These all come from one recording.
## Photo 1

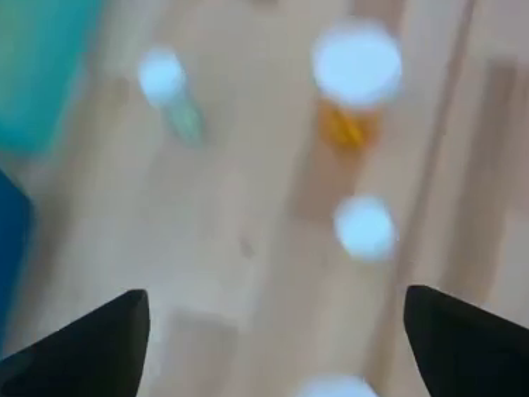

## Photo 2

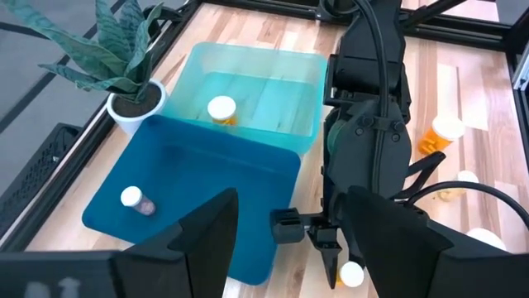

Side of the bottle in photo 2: left.
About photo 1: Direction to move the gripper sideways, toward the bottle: left.
